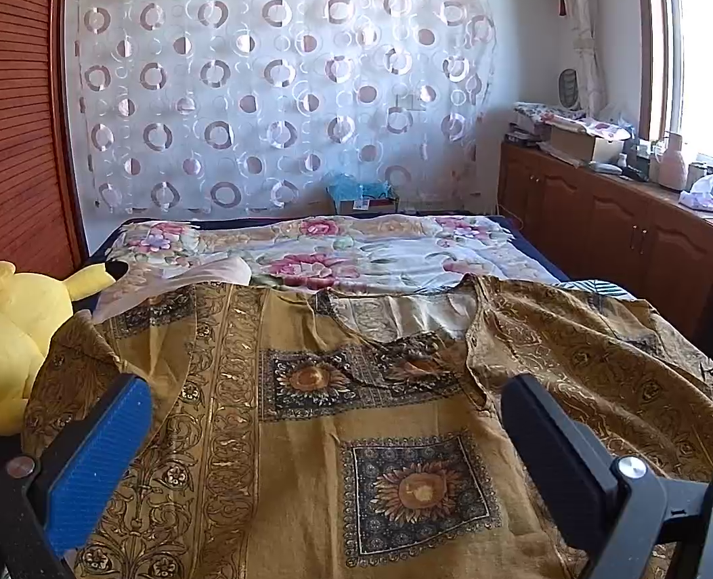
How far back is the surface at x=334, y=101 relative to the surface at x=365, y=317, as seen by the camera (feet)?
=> 4.9
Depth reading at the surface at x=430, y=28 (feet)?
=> 6.1
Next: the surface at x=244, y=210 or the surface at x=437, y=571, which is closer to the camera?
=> surface at x=437, y=571
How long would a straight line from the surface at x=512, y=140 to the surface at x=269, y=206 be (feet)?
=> 4.6
